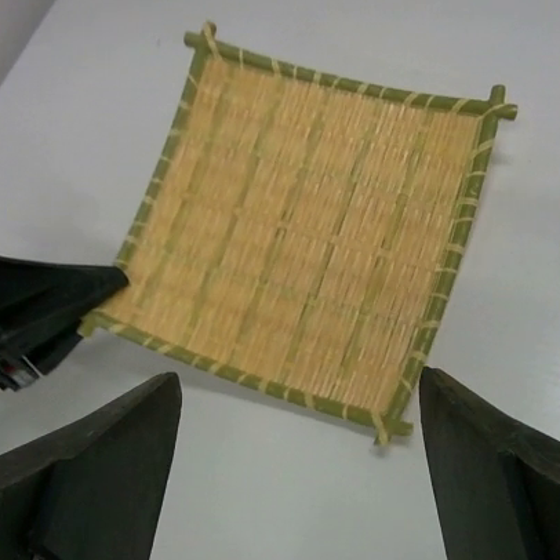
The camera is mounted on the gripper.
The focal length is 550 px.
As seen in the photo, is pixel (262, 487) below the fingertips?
Yes.
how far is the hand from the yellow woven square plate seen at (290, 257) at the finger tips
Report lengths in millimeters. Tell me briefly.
Around 212 millimeters, I'd say.
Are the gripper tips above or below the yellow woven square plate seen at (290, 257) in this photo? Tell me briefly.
In the photo, the gripper tips are below the yellow woven square plate seen at (290, 257).
